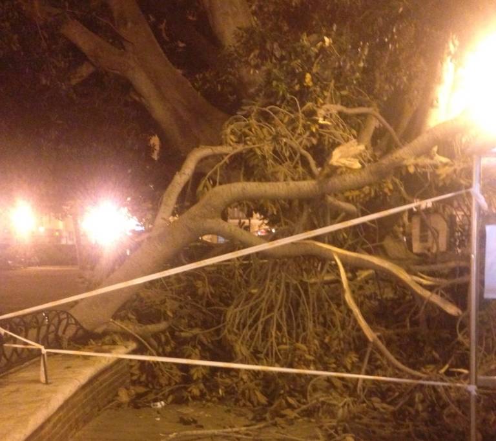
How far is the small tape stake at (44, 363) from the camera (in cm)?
601.6
